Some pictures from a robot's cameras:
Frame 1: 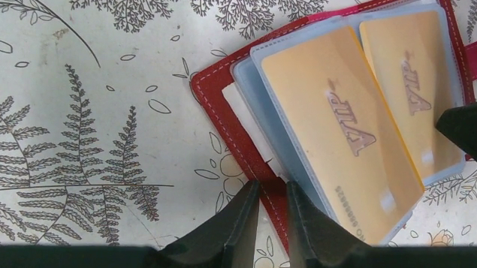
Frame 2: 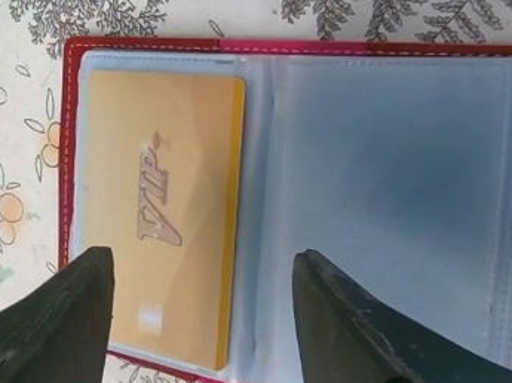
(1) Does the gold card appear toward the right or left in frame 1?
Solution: right
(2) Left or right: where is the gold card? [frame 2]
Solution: left
